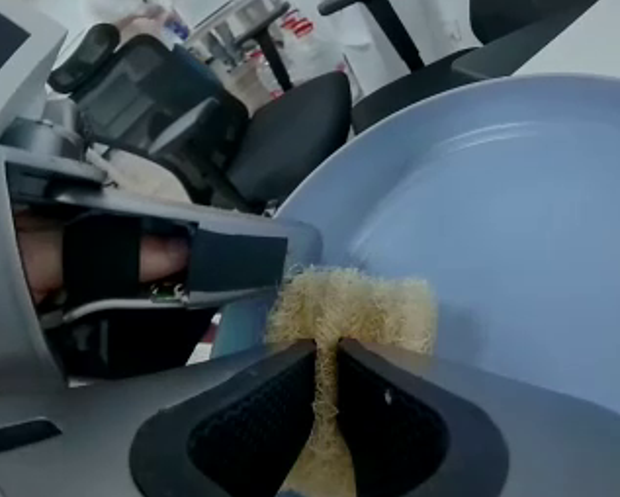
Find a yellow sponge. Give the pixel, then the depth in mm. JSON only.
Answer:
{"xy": [353, 314], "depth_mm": 120}

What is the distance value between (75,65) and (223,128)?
58.5 centimetres

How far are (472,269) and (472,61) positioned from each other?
22.4cm

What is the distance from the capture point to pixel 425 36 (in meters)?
0.949

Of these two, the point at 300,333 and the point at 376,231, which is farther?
the point at 376,231

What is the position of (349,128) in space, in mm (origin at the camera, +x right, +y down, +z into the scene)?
(114, -350, 810)

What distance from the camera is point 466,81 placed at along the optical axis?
0.227m

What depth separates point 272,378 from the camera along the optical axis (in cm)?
8.6

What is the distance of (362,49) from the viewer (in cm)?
102.2

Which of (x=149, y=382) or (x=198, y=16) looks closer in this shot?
(x=149, y=382)

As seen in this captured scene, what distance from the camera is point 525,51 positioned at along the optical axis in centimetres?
19.1

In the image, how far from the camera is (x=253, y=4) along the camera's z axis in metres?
1.922

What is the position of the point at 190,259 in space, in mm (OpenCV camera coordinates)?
(-40, 4, 98)

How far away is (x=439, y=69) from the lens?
2.155 feet

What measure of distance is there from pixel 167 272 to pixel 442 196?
0.128 metres

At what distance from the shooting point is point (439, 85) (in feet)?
2.067

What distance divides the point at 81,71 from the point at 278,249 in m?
1.161

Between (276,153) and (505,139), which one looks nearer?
(505,139)
